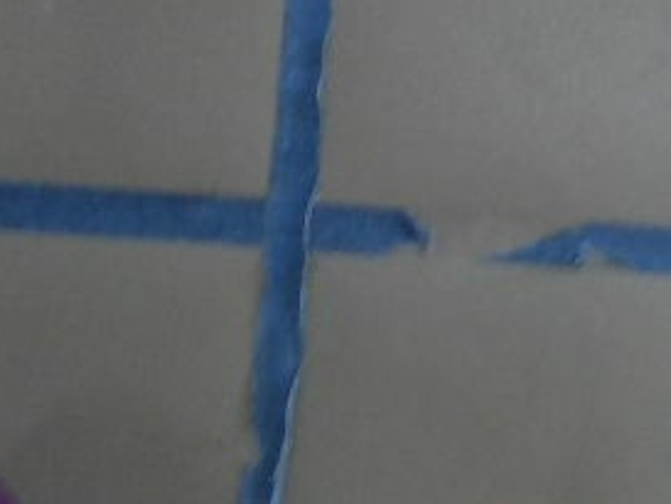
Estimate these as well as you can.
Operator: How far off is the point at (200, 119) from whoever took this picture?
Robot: 9.4 inches
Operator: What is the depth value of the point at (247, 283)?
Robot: 9.1 inches
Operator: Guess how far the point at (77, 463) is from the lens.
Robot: 8.9 inches
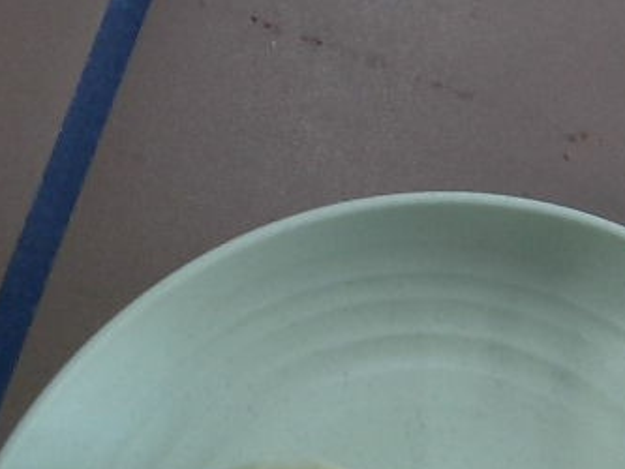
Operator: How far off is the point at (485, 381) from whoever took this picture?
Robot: 8.6 inches
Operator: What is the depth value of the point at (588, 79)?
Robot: 9.7 inches
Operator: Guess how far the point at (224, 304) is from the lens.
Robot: 7.7 inches
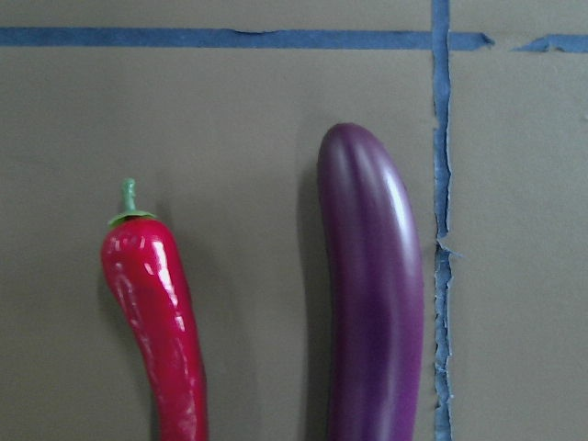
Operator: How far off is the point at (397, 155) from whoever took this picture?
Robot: 8.9 inches
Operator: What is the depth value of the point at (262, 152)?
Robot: 8.8 inches
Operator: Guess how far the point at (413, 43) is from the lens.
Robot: 9.0 inches
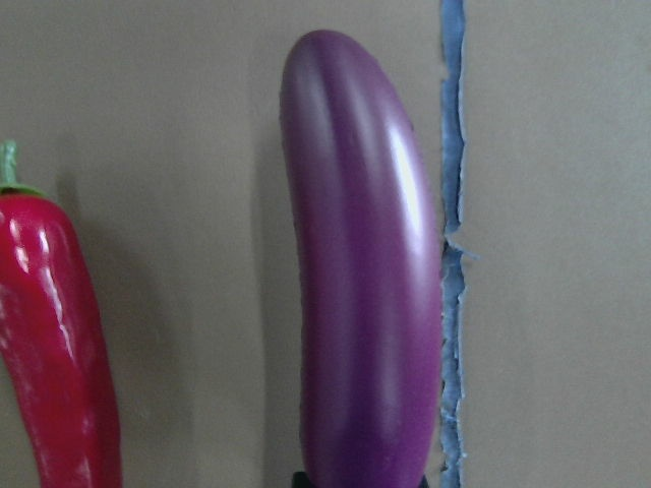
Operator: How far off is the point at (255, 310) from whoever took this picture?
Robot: 6.9 inches
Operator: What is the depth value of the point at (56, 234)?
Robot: 6.1 inches
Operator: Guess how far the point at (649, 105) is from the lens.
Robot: 7.2 inches
